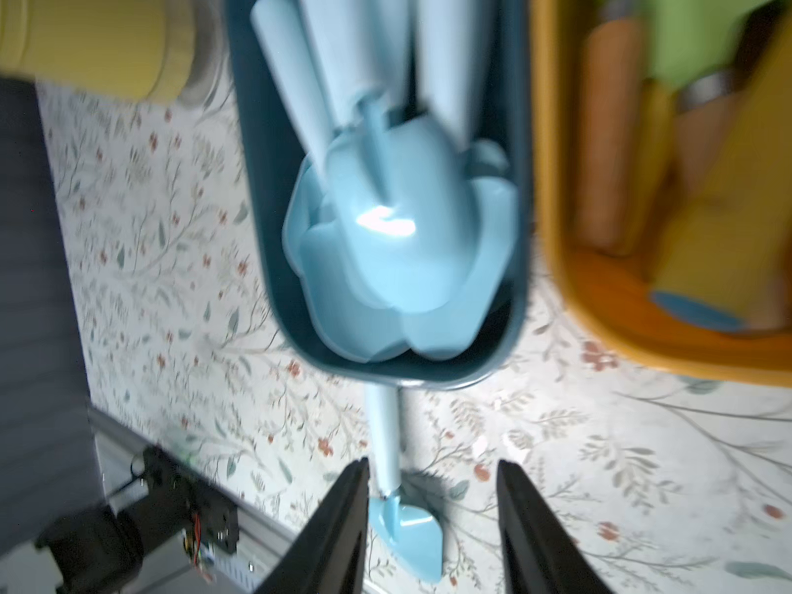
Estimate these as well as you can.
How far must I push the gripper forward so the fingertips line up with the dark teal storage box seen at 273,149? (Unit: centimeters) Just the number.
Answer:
16
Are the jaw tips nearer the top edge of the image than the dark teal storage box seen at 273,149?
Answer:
no
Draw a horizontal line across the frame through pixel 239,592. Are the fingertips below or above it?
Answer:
above
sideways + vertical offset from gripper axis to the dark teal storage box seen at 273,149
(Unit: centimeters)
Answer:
left: 10 / up: 7
